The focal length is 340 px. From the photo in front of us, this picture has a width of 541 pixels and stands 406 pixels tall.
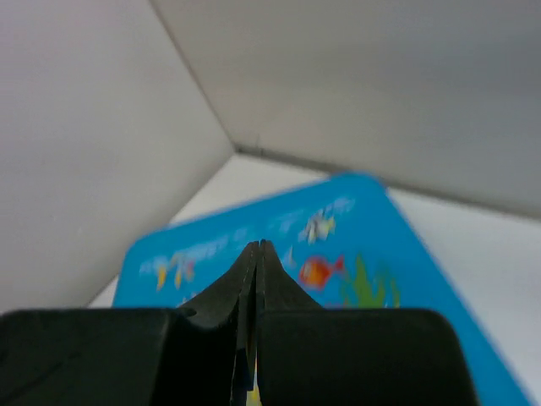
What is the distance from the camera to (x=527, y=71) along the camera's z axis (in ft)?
1.326

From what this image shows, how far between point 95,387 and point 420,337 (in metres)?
0.030

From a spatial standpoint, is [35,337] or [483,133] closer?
[35,337]

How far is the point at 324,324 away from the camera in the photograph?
33 mm

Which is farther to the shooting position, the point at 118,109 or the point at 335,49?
the point at 118,109

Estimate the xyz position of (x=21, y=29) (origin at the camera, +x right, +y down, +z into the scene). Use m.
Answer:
(-0.441, -0.310, 0.582)

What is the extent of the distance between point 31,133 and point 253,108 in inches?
18.06

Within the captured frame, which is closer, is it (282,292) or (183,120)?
(282,292)

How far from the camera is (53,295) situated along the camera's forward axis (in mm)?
754

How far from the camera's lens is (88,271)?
0.793 meters

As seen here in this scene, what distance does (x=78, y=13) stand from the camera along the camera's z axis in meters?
0.632

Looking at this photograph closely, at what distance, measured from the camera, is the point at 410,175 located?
647mm

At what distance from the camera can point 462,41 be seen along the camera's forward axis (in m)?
0.424

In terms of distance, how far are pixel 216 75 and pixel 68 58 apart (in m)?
0.305

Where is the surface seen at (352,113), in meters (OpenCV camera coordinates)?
(0.150, -0.172, 0.626)

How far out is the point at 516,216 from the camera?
526 mm

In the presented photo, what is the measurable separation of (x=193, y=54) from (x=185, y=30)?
58 millimetres

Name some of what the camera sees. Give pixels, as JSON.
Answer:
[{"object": "printed lid", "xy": [338, 255]}]
